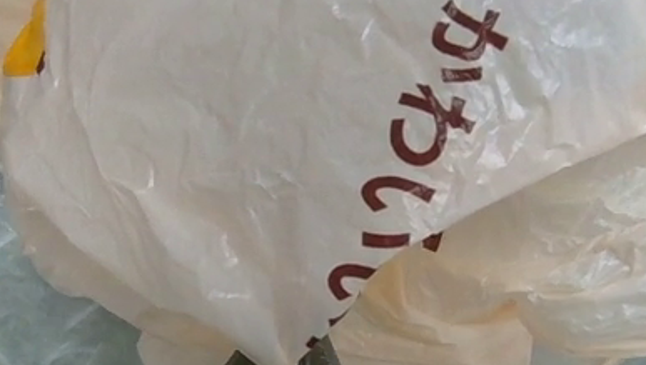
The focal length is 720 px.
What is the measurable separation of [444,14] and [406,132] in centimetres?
1.6

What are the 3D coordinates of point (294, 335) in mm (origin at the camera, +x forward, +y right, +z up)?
(106, -4, -23)

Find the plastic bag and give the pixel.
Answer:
(286, 85)

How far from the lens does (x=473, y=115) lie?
0.097 meters

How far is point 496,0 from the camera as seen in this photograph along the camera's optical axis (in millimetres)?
95

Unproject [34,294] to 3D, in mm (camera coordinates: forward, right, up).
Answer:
(302, -122, -48)

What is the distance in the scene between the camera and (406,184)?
98 mm

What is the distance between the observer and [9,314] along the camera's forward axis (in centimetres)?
29.8

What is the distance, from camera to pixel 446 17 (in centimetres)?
9.5

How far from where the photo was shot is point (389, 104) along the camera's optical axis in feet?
0.318

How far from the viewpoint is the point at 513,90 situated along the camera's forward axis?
3.83 inches

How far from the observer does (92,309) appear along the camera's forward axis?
308 mm
